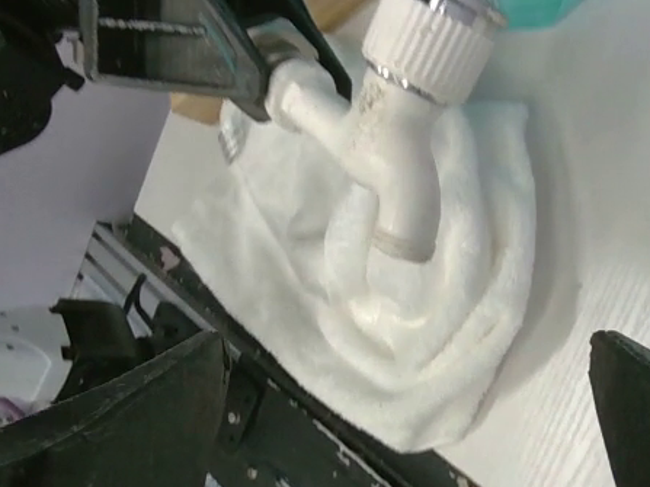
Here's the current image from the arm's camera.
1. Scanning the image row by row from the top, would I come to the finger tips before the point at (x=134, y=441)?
Yes.
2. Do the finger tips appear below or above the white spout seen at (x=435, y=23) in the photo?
Below.
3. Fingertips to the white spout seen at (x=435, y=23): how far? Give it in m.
Roughly 0.092 m.
